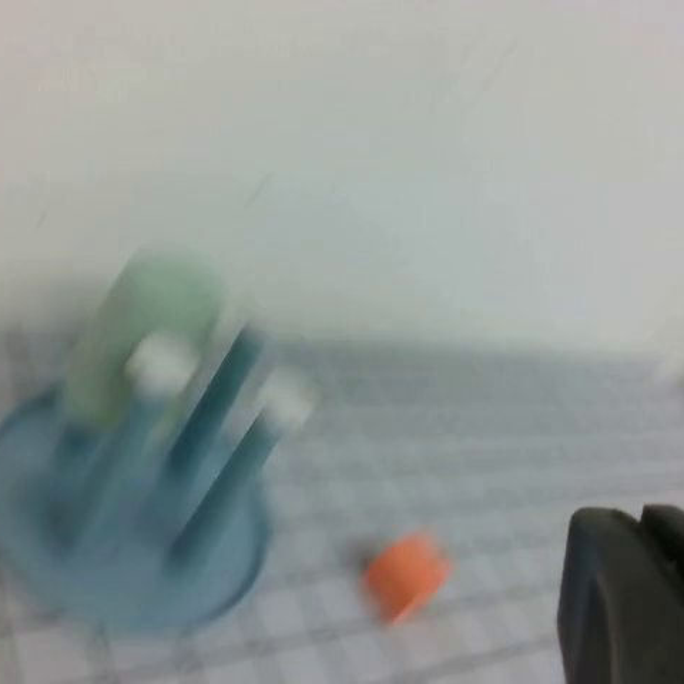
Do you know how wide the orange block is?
Approximately 5.7 cm

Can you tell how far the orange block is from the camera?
Approximately 61.7 cm

